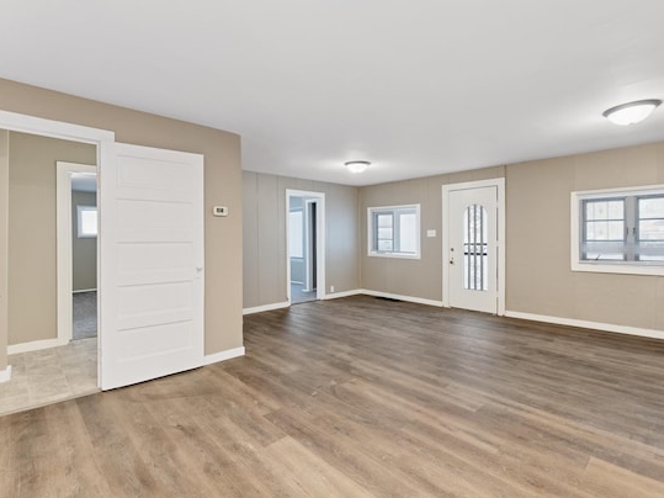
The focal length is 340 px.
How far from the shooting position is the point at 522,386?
117 inches

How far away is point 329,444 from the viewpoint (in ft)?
7.15

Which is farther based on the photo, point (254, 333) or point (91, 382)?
point (254, 333)

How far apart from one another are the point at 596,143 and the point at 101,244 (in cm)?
560

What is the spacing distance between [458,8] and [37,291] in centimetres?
500

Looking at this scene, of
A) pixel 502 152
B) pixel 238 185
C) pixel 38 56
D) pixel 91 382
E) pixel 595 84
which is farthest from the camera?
pixel 502 152

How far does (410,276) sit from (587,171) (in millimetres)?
3366

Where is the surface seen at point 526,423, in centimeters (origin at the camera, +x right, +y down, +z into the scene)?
(135, 121, 240)

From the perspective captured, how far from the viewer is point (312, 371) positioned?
336 cm

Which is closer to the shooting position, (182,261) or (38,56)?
(38,56)

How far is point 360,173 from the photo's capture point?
20.2 ft

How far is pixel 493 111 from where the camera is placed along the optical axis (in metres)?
3.20

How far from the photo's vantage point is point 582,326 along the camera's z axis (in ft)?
15.9

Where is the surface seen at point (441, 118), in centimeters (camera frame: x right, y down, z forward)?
(110, -131, 342)

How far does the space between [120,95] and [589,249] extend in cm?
586

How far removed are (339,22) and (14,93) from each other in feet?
8.19

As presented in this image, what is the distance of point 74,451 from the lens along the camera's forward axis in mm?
2109

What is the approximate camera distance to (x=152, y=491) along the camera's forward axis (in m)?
1.79

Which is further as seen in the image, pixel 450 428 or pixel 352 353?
pixel 352 353

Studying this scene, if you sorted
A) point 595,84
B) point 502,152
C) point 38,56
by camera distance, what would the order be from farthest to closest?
point 502,152
point 595,84
point 38,56

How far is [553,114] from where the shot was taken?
129 inches

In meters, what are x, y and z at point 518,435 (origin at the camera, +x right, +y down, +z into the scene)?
(1.22, 1.22, 2.25)

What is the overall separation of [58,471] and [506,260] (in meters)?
5.76
